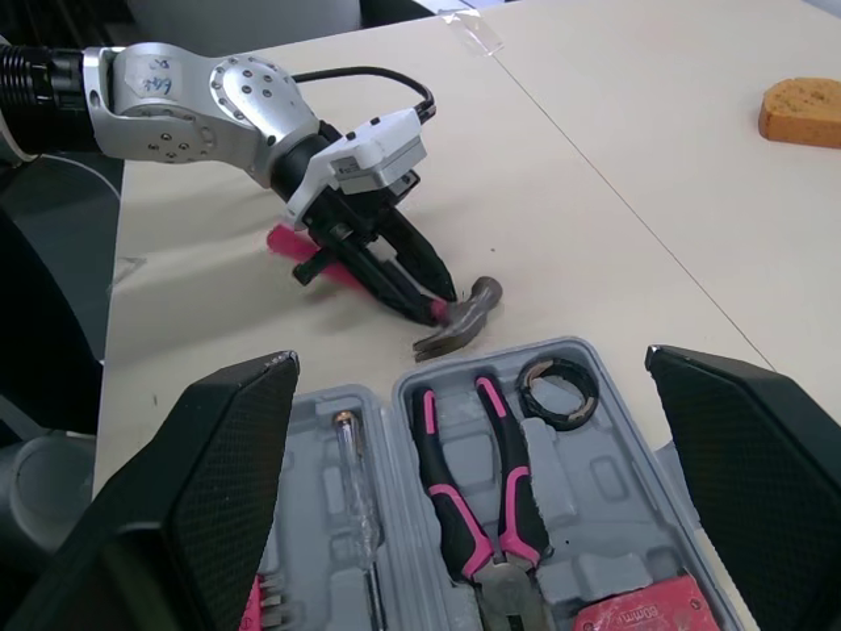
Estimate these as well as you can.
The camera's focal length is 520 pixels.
### Which one is closer to the lens, the black tape roll at x=573, y=373 or the tool case at x=620, y=518, in this image?
The tool case, it seems.

### What is the direct line distance between the tool case at x=620, y=518 and the black tape roll at x=573, y=373?
Roughly 8.3 centimetres in a straight line.

### Before the grasp: does the black tape roll at x=573, y=373 fit within a 10 centimetres grip aperture? (yes/no)
Yes.

### From this vantage point, how far off is the pliers at x=509, y=598?
Somewhere near 22.6 centimetres.

